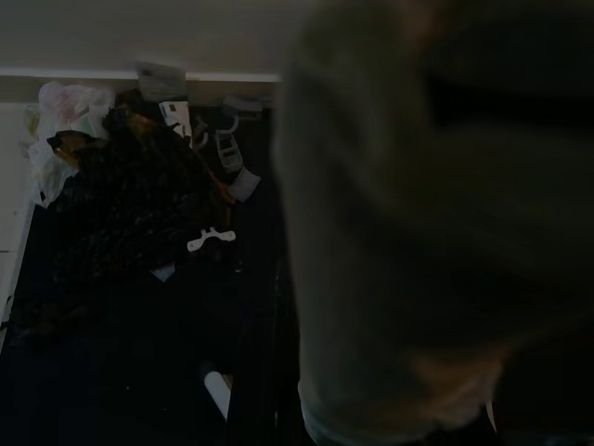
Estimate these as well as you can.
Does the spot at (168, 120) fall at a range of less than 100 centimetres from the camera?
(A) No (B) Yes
(B)
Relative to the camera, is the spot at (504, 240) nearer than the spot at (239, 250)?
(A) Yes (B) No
(A)
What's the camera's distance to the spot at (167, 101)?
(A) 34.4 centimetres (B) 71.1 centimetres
(B)
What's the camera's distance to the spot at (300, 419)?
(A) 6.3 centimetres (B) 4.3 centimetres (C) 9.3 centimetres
(A)
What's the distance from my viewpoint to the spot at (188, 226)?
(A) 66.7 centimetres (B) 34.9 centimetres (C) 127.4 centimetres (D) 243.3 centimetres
(A)
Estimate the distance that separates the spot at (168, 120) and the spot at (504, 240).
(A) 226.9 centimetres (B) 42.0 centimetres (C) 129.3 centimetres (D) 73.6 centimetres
(D)
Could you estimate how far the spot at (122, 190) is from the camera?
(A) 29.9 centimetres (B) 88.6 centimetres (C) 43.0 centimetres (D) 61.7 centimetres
(D)
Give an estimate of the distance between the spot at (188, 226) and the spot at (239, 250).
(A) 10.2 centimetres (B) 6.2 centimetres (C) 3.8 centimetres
(A)
